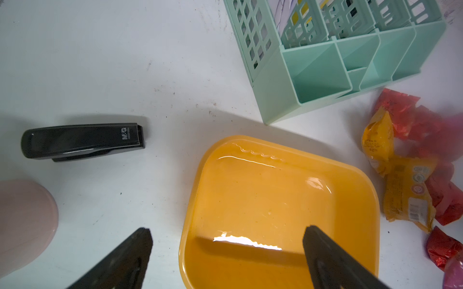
<question>Could you tell me the side and height adjustment to line the gripper up with the black stapler near (66, 142)? Answer in centimeters. Roughly is fine.</question>
<answer>Adjust 17 centimetres left and 1 centimetre up.</answer>
<question>Looking at this photo, what's the depth of the black stapler near (66, 142)? Answer in centimeters. Roughly is fine.</question>
<answer>Somewhere near 17 centimetres.</answer>
<question>How far to go forward till I'm level with the red sachet near (398, 102)? Answer in centimeters. Roughly is fine.</question>
<answer>Something like 23 centimetres.</answer>
<question>State the lateral offset of the red sachet near (398, 102) with respect to the gripper tips. Answer in centimeters. Roughly is fine.</question>
<answer>About 31 centimetres right, I think.</answer>
<question>As seen by the hand camera, should the hand move up or down to line up on the red sachet near (398, 102)?</question>
<answer>Up, in its own frame.</answer>
